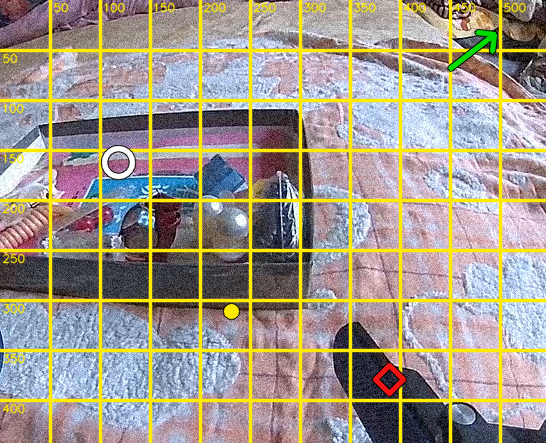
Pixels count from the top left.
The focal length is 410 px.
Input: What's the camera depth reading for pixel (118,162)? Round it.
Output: 41 cm
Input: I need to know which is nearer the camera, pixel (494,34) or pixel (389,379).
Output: pixel (389,379)
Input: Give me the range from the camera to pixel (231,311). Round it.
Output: 26 cm
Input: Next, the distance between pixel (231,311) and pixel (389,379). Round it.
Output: 18 cm
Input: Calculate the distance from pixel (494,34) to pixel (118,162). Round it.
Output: 161 cm
